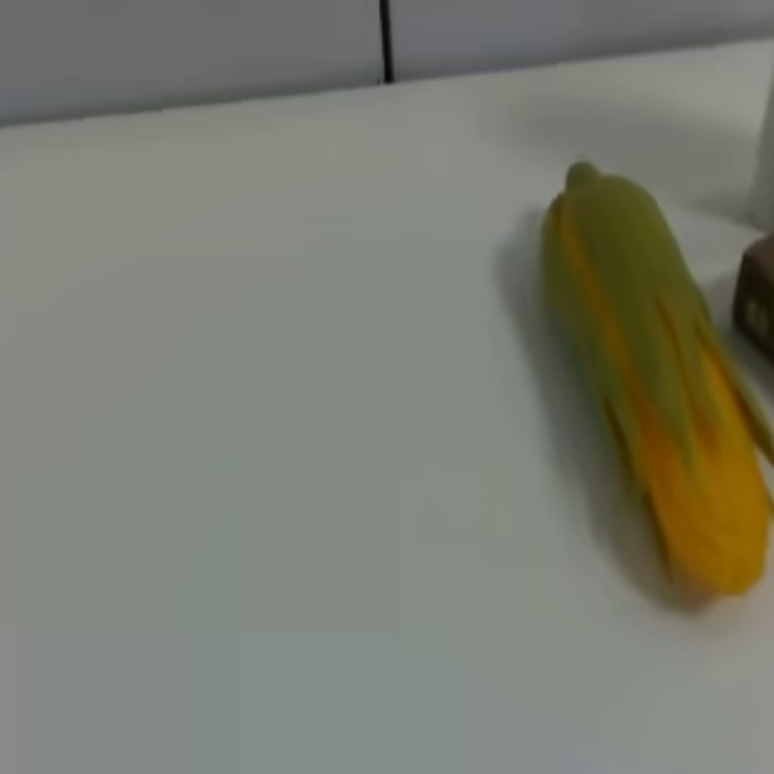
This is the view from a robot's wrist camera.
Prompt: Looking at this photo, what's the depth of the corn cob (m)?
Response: 0.526m

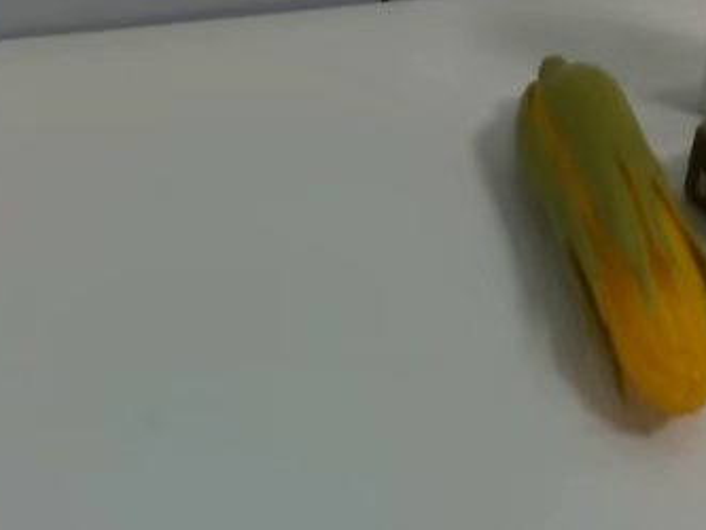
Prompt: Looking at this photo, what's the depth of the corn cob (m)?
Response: 0.509m

